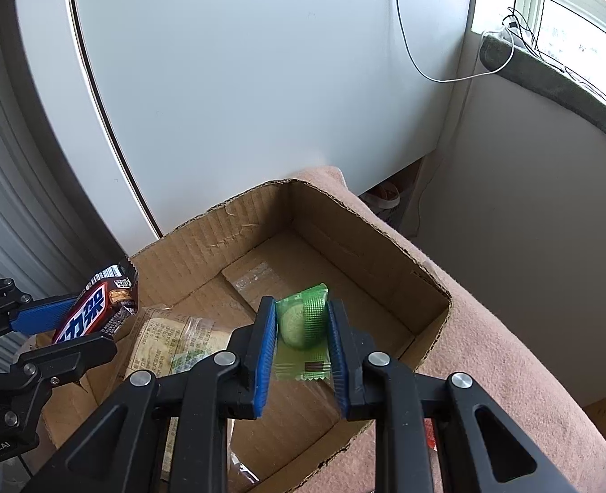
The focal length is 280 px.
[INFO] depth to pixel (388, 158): 0.48 m
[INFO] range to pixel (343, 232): 0.21 m
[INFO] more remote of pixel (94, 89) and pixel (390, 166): Pixel (390, 166)
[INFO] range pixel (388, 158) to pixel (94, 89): 0.47 m
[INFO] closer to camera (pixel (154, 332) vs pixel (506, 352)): Pixel (154, 332)
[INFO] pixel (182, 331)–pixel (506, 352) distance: 0.26 m
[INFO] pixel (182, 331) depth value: 0.16 m
